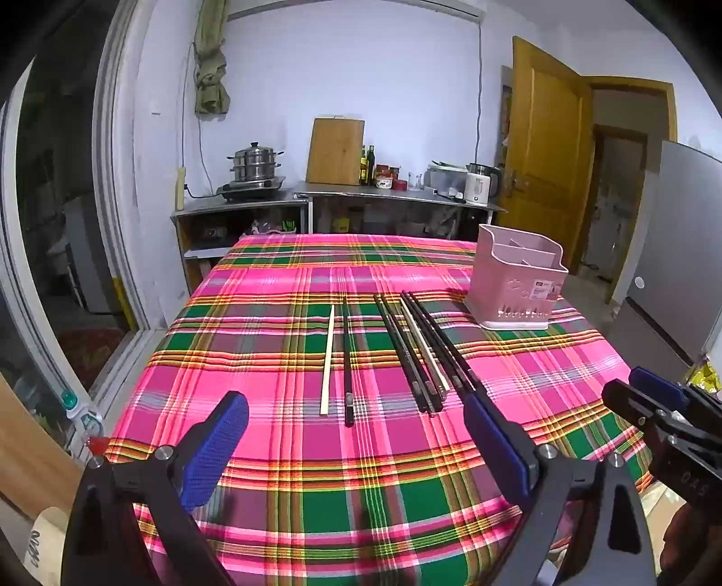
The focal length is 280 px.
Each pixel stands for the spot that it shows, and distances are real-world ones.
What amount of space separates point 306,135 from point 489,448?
1.84 m

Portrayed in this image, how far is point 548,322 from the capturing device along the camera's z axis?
0.42 m

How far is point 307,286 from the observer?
0.47m

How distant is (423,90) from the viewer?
1329 mm

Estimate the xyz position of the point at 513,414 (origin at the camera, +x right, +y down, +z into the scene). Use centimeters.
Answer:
(17.2, 10.9, 25.8)

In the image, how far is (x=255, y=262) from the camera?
21.72 inches

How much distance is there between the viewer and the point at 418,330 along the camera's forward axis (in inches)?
14.73

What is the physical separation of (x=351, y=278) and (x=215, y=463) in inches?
17.76

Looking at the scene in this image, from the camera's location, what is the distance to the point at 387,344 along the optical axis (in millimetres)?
356

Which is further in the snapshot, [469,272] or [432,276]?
[469,272]

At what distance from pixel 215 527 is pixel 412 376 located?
25.2cm

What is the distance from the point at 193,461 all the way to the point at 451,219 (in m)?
1.90

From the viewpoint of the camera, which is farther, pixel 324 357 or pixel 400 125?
pixel 400 125

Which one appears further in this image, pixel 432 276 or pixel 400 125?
pixel 400 125

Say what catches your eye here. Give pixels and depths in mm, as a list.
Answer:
- wooden door [545, 149]: 1243 mm
- steamer pot [255, 164]: 1239 mm
- plaid tablecloth [280, 473]: 201 mm
- kettle [481, 179]: 1270 mm
- steel counter [396, 196]: 1318 mm
- pink utensil holder [517, 281]: 353 mm

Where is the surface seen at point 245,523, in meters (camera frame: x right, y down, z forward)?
(-0.087, 0.162, 0.158)

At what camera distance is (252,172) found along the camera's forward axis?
1258mm

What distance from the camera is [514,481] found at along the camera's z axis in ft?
0.20
